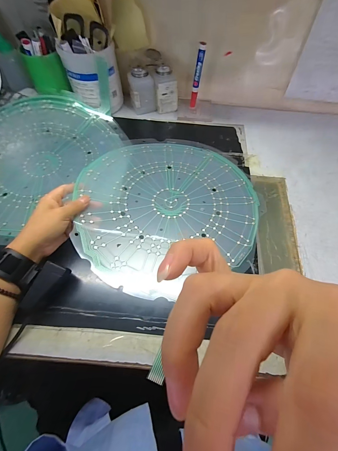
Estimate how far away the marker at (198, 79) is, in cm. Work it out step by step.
Edge pixels: (203, 42), (192, 109)
Actual span across the view ≈ 16.1 cm
Span in the image = √((203 − 192)² + (109 − 42)²) = 68 px
Focal length ≈ 230 px
Depth = focal length × actual span / span in the image = 230 × 16.1 / 68 = 54.5 cm
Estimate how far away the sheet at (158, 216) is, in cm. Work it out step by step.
Edge pixels: (75, 222), (258, 222)
Actual span across the view ≈ 34.9 cm
Span in the image = 258 − 75 = 183 px
Depth = focal length × actual span / span in the image = 230 × 34.9 / 183 = 43.9 cm
